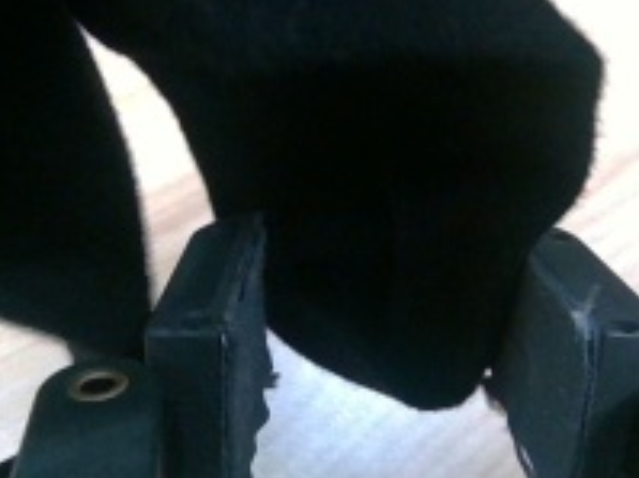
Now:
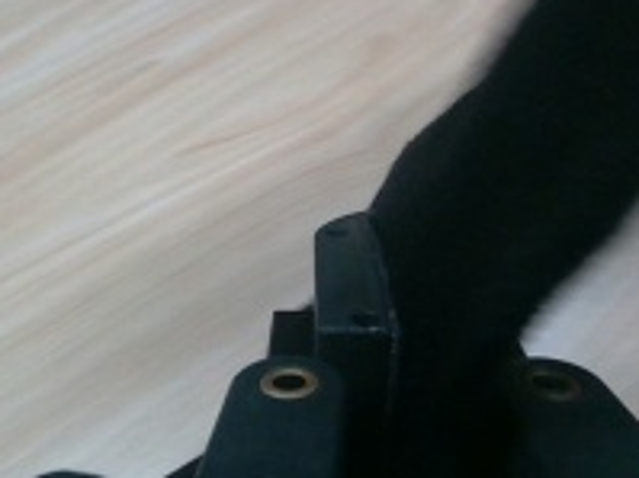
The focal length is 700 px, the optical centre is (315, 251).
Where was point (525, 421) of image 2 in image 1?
on the gripper
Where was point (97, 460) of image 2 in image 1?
out of view
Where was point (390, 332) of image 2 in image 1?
on the gripper
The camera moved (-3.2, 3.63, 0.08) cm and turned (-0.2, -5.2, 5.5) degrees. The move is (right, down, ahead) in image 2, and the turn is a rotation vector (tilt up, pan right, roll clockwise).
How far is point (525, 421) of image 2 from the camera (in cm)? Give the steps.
Match in image 1: it moves with the camera, so can't triangulate
Depth ≈ 6.8 cm
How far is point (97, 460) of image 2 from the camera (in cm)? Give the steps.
Match in image 1: out of view, so can't triangulate
Depth ≈ 18.0 cm
